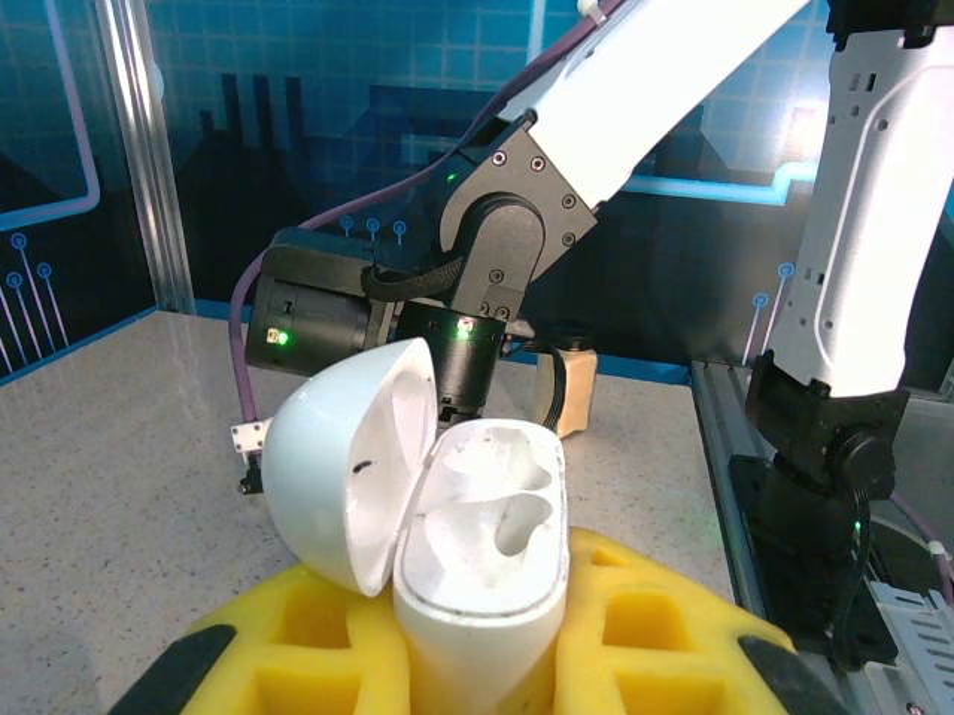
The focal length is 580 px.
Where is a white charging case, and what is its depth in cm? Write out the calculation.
Location: (458, 514)
Edges: (309, 380), (558, 626)
Size in pixels = sqrt((558 - 309)**2 + (626 - 380)**2) = 350 px
Actual size ~ 3.9 cm
Distance from the camera = focal length * actual size / size in pixels = 580 * 3.9 / 350 = 6.5 cm
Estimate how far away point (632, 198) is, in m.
0.662
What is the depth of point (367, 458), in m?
0.066
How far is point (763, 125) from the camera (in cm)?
60.3
